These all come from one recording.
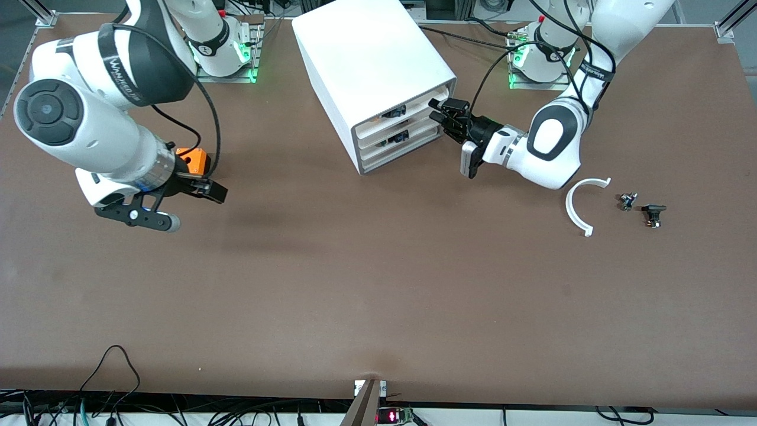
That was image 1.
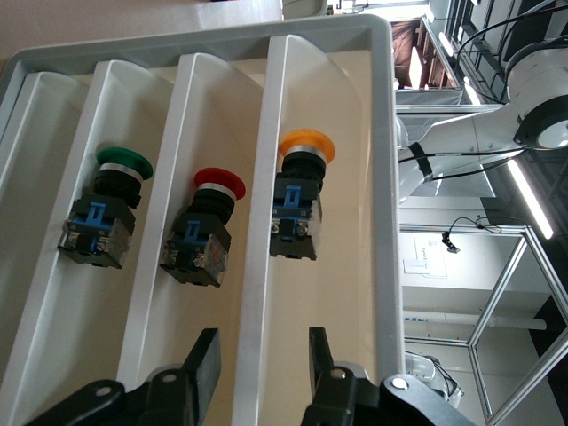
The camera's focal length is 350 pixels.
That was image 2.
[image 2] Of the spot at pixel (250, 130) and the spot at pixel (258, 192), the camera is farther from the spot at pixel (250, 130).
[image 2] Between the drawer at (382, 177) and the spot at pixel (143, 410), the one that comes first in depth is the spot at pixel (143, 410).
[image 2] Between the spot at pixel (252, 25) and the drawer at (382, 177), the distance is 5.3 in.
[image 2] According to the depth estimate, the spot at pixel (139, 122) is 10.7 in from the camera.
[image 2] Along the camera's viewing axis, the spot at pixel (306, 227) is 7.5 in out.
